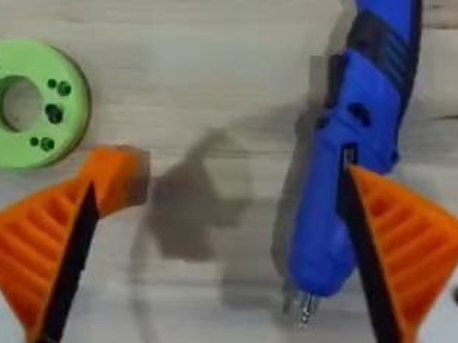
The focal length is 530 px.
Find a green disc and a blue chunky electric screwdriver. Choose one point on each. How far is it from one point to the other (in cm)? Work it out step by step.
Green disc: at (16, 59), depth ≈ 35.5 cm
Blue chunky electric screwdriver: at (372, 70), depth ≈ 32.7 cm
Difference in the image plane ≈ 22.8 cm
Depth difference = 35.5 - 32.7 = 2.8 cm
Straight-line distance = sqrt(difference in the image plane^2 + depth difference^2) = sqrt(22.8^2 + 2.8^2) = 23.0 cm
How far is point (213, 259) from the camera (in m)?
0.369
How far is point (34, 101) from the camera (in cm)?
37.3
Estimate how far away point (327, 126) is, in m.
0.330
